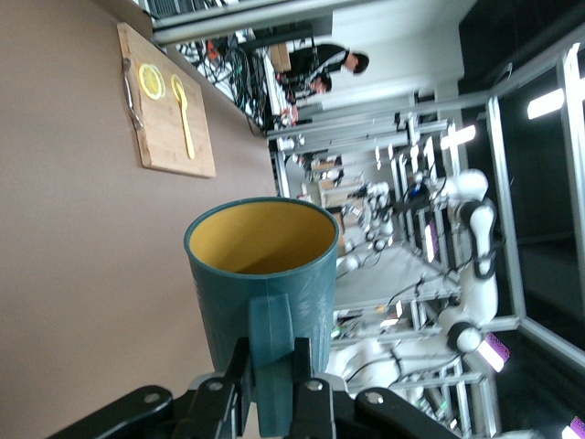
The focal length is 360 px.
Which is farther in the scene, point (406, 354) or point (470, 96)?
point (470, 96)

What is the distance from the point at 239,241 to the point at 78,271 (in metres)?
0.308

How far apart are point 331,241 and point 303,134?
1878mm

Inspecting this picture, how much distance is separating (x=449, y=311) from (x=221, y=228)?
1.216 metres

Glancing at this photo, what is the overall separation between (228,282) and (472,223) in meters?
1.068

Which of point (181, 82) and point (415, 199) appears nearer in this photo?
point (181, 82)

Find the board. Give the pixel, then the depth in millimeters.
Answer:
(168, 138), 667 millimeters

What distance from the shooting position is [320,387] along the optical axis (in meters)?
0.116

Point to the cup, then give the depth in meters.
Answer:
(261, 265), 0.212 meters

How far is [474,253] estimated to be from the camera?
109.3cm

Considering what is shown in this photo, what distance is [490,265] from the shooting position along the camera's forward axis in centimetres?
109.5

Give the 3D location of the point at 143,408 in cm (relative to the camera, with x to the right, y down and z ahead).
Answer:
(-4.5, 5.4, 10.3)

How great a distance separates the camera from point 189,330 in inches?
26.26

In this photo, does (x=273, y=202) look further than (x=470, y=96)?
No

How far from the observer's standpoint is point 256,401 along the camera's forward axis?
15.0 centimetres

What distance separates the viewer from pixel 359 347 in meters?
1.268

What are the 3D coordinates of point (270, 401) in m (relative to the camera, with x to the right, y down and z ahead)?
(-0.011, 0.074, 0.147)

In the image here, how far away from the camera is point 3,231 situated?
1.075 feet

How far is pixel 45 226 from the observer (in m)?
0.376
